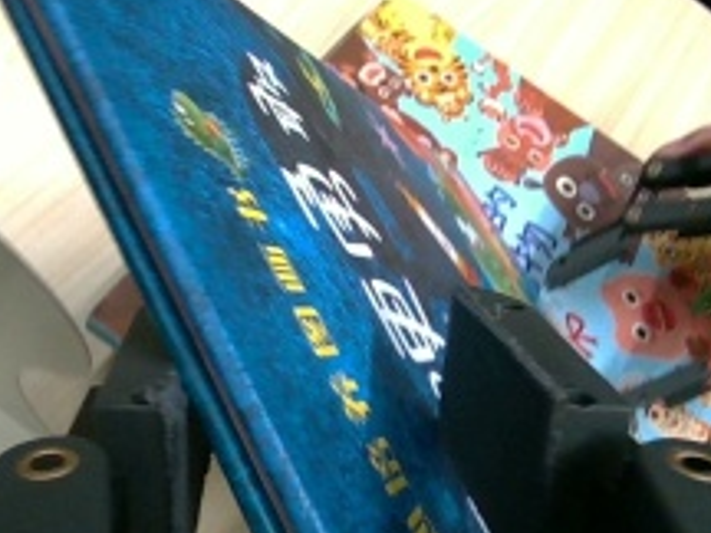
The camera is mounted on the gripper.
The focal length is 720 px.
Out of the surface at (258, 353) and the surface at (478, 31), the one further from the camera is the surface at (478, 31).
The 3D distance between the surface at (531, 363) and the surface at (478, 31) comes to 426mm.
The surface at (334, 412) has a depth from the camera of 85mm.
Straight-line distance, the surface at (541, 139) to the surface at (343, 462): 348mm.
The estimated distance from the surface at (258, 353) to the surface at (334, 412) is 13mm.
